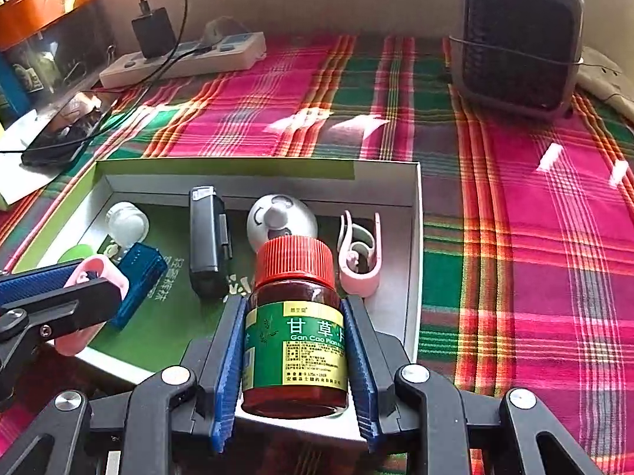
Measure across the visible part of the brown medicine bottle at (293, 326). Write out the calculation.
True span ~ 2.9 cm
Endpoints: (245, 326), (342, 326)
Span in the image = 342 - 245 = 97 px
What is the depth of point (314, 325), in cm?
9.9
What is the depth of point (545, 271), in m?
0.169
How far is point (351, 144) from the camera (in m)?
0.273
